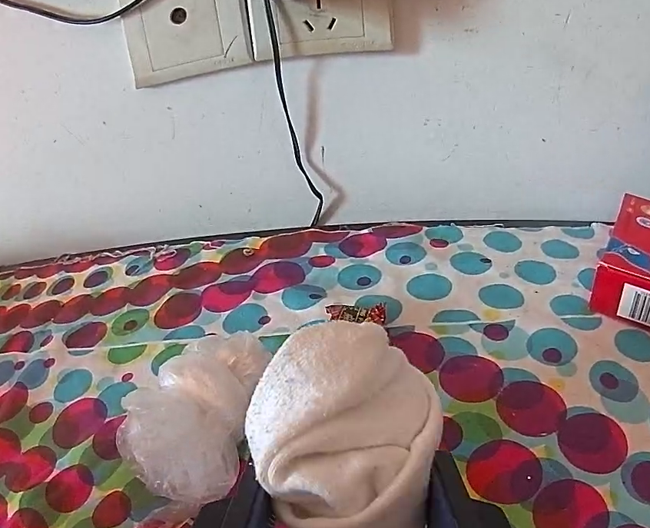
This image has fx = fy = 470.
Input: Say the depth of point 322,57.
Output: approx. 10.7 in
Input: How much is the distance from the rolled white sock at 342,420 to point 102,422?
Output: approx. 6.0 in
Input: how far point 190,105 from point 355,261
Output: approx. 6.0 in
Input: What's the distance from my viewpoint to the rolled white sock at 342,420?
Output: approx. 3.6 in
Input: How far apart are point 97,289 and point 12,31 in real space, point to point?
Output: approx. 8.5 in
